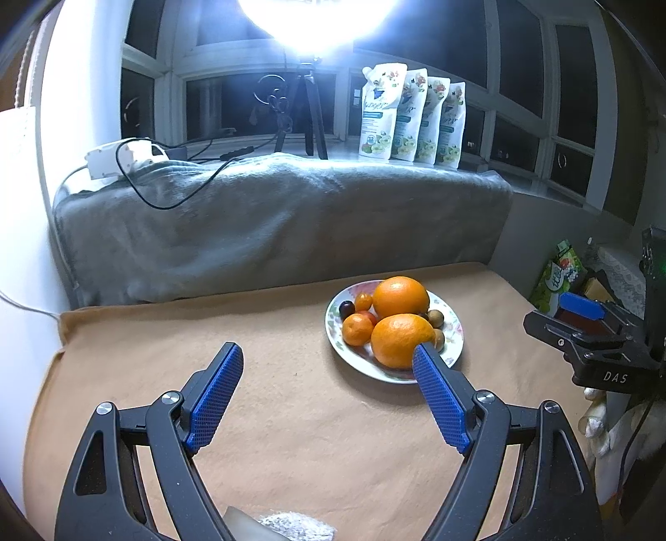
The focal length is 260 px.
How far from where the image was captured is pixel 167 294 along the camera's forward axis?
1.049 feet

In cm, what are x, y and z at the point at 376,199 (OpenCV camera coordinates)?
(6.9, -10.9, 34.6)

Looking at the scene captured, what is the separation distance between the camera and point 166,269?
11.82 inches

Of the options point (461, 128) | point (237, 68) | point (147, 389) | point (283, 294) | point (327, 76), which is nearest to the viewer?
point (147, 389)

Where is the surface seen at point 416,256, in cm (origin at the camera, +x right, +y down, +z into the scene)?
(15.5, -3.6, 42.8)

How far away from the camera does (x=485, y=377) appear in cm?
26.0

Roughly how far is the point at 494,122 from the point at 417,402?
155.2 cm

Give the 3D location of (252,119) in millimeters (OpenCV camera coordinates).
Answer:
(-318, -660, 897)

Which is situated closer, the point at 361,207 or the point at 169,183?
the point at 169,183

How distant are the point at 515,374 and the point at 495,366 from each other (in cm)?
3.5

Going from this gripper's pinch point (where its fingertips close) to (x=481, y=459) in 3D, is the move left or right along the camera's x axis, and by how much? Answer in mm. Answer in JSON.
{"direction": "right", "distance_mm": 41}

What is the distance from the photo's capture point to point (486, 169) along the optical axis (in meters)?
1.20

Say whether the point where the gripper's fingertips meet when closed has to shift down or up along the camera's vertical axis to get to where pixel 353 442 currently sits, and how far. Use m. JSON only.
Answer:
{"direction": "down", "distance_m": 0.123}

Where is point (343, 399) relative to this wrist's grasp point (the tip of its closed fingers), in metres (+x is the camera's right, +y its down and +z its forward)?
(0.017, 0.095, 0.118)

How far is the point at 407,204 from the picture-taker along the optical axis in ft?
1.20

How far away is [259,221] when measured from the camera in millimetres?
314

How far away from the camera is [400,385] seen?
262 millimetres

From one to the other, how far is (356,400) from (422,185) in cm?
31.2

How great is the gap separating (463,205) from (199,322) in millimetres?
466

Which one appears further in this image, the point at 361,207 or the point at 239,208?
the point at 361,207

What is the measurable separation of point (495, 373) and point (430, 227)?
0.838 ft

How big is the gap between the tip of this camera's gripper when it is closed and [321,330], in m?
0.21

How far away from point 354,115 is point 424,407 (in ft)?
3.68

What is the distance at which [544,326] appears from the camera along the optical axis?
0.428 ft

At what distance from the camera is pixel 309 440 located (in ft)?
0.69

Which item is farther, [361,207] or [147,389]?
[361,207]

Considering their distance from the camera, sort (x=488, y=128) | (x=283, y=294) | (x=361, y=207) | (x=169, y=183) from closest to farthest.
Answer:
(x=169, y=183)
(x=361, y=207)
(x=283, y=294)
(x=488, y=128)
